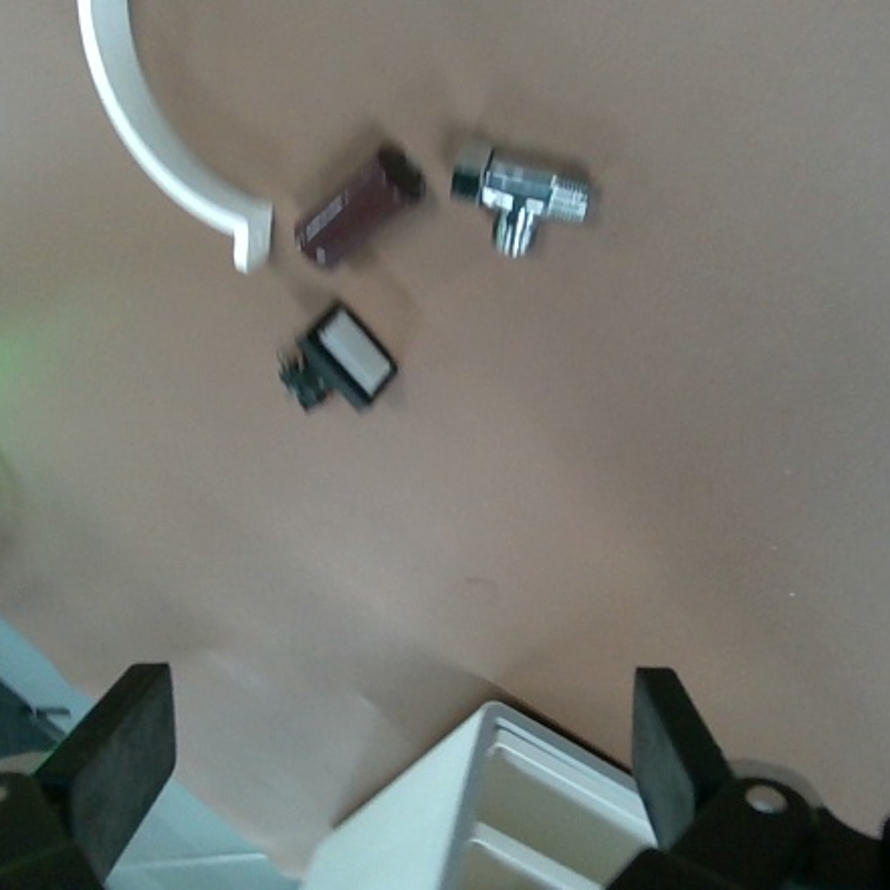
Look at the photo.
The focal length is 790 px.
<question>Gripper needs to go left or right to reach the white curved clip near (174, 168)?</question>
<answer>Left.</answer>
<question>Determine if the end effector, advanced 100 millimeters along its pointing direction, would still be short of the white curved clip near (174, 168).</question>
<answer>Yes.</answer>
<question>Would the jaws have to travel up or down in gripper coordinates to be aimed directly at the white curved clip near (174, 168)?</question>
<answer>Up.</answer>
